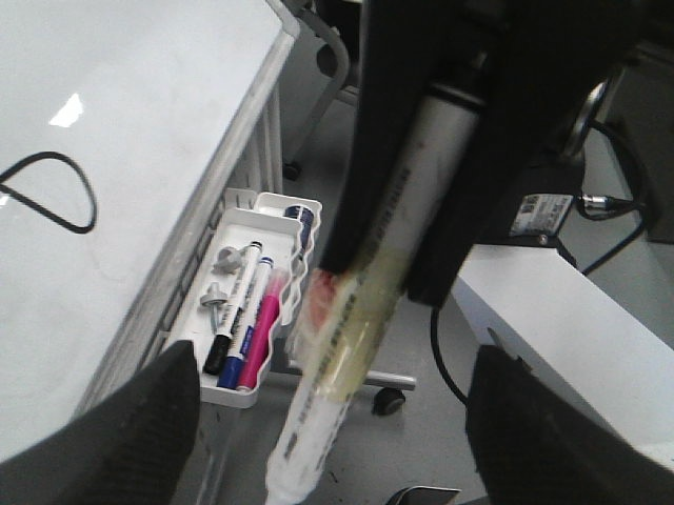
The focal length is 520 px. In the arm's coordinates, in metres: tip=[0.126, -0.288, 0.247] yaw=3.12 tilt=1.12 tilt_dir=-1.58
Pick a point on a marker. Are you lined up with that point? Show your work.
Marker: at (342, 380)
Where the gripper would land if lowered straight down: (333, 444)
Offset right in the picture: about 0.003 m
Offset up in the picture: about 0.011 m
Picture right, in the arm's axes = (cos(yaw), sin(yaw)) = (cos(3.12), sin(3.12)) = (-1.000, 0.022)
Picture up, in the arm's axes = (-sin(yaw), cos(yaw)) = (-0.022, -1.000)
Move = offset right * picture right + offset up * picture up = 0.003 * (-1.000, 0.022) + 0.011 * (-0.022, -1.000) = (-0.003, -0.011) m
Target = tip + move = (0.126, -0.288) + (-0.003, -0.011) = (0.123, -0.299) m
Length of the move = sqrt((-0.003)^2 + (-0.011)^2) = 0.011 m
Lined up (within 0.02 m)? 0.011 < 0.02, so yes
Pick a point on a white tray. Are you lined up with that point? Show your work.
White tray: at (240, 397)
Where the gripper would land if lowered straight down: (333, 444)
Offset right in the picture: about -0.071 m
Offset up in the picture: about 0.134 m
Picture right, in the arm's axes = (cos(yaw), sin(yaw)) = (cos(3.12), sin(3.12)) = (-1.000, 0.022)
Picture up, in the arm's axes = (-sin(yaw), cos(yaw)) = (-0.022, -1.000)
Move = offset right * picture right + offset up * picture up = -0.071 * (-1.000, 0.022) + 0.134 * (-0.022, -1.000) = (0.068, -0.136) m
Target = tip + move = (0.126, -0.288) + (0.068, -0.136) = (0.194, -0.424) m
Length of the move = sqrt(0.068^2 + (-0.136)^2) = 0.152 m
Lined up (within 0.02 m)? 0.152 >= 0.02, so no
